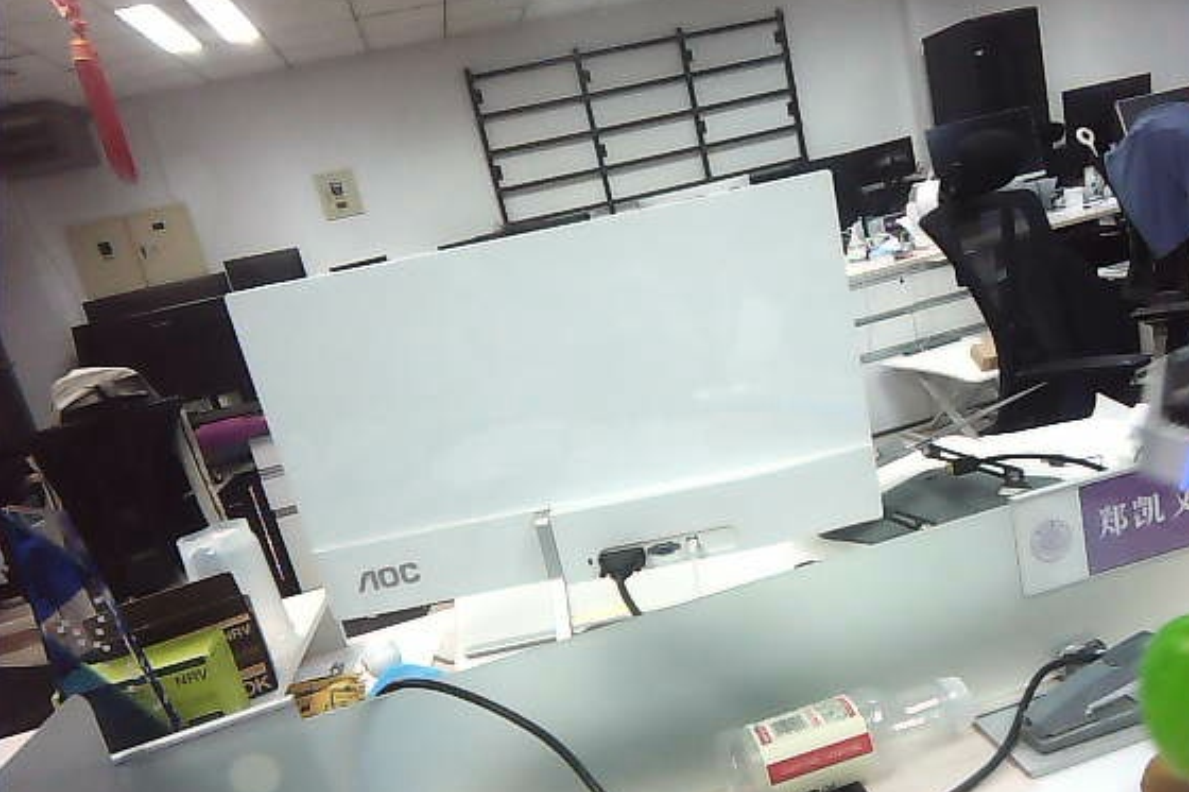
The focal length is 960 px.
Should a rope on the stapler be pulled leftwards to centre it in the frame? yes
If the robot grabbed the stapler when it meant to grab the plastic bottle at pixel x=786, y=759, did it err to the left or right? right
